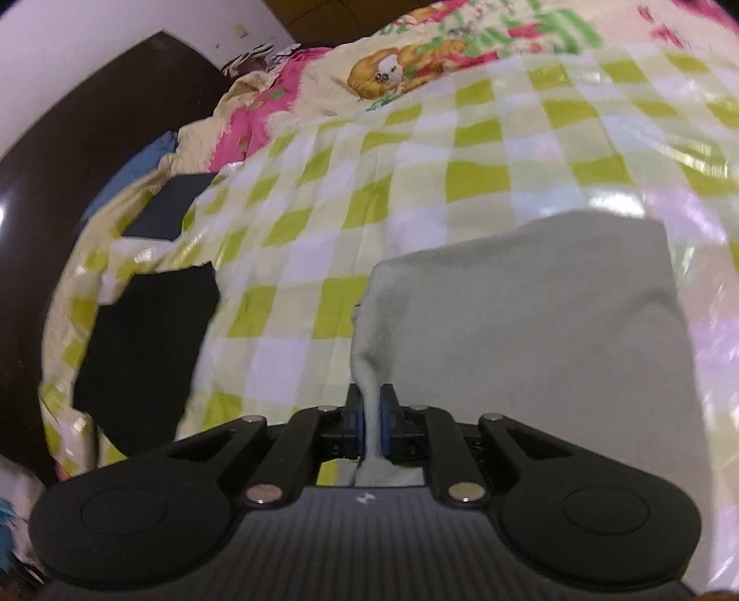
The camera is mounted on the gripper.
<question>For this image, determine the depth of the flat black garment seen at 148,352. Tell me briefly.</question>
<answer>About 34.7 cm.</answer>
<question>Which is further into the scene, the point at 585,356 or the point at 170,196? Tell me briefly.</question>
<answer>Probably the point at 170,196.</answer>
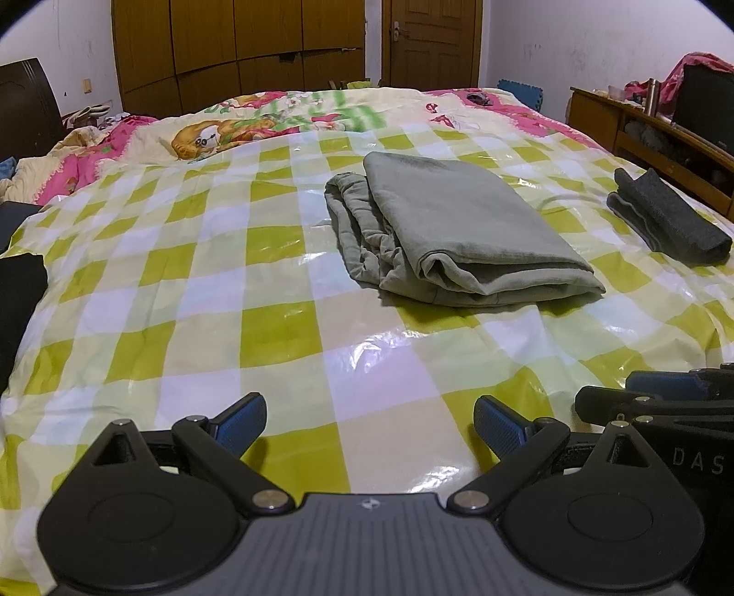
<question>For this image, determine the depth of the point at 309,422. Tell me briefly.</question>
<answer>About 17.2 cm.</answer>
<question>Which is further into the scene, the point at 189,206 or the point at 521,65? Tell me briefly.</question>
<answer>Probably the point at 521,65.</answer>
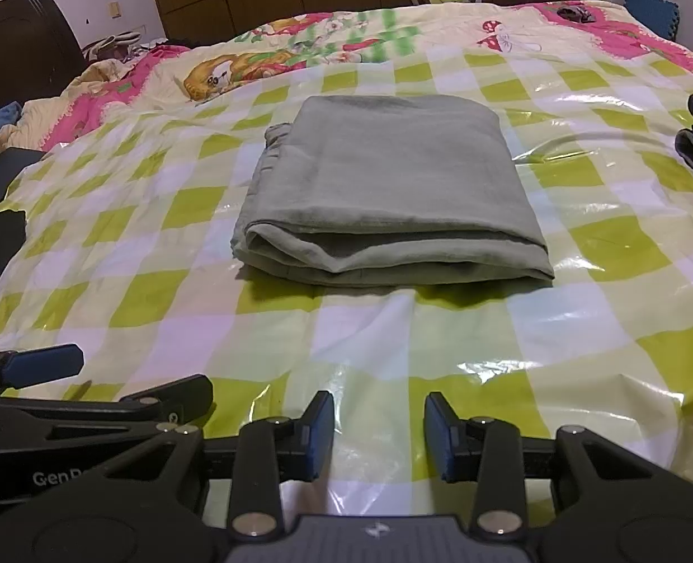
<question>For this image, determine the depth of the grey-green pants seen at 391,190. Tell me briefly.</question>
<answer>About 26.9 cm.</answer>
<question>Which is further into the scene, the point at 213,367 or the point at 199,251? Tell me briefly.</question>
<answer>Probably the point at 199,251.</answer>
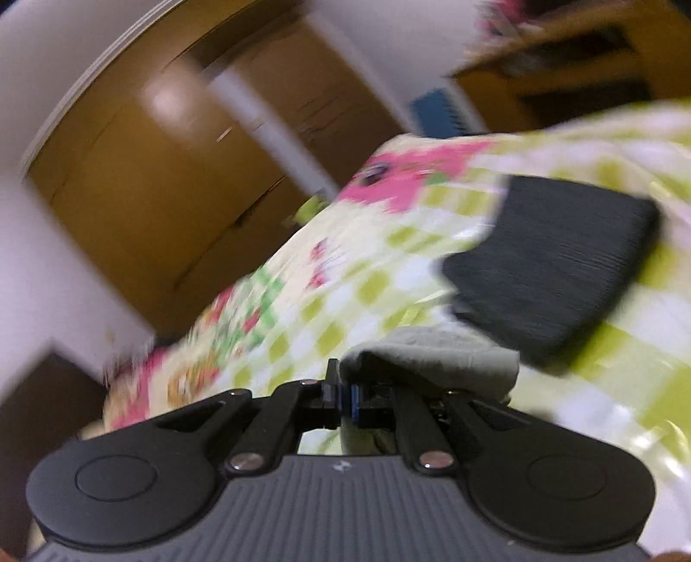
<question>For this image, determine the depth of the pants seen at 432,359. Tell me briefly.</question>
<answer>About 9.8 cm.</answer>
<question>Which is further into the scene, the point at 223,125 or the point at 191,333? Tell me briefly.</question>
<answer>Probably the point at 223,125.</answer>
